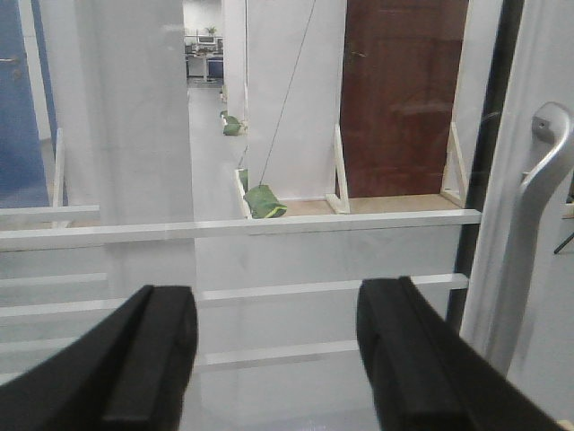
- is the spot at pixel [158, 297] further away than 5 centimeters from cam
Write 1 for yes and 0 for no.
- 1
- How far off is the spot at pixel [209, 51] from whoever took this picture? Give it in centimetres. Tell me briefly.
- It's about 36.5 centimeters away.
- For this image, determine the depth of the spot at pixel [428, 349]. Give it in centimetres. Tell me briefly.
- Estimated at 8.7 centimeters.
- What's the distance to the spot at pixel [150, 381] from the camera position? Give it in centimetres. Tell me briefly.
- The camera is 8.1 centimeters from the spot at pixel [150, 381].
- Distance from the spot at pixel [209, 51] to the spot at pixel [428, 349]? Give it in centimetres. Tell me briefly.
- 32.7 centimeters
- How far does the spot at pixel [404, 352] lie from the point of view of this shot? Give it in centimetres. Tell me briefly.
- Roughly 8.7 centimeters from the viewpoint.
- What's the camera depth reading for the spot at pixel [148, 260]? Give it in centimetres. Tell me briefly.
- About 42.1 centimeters.
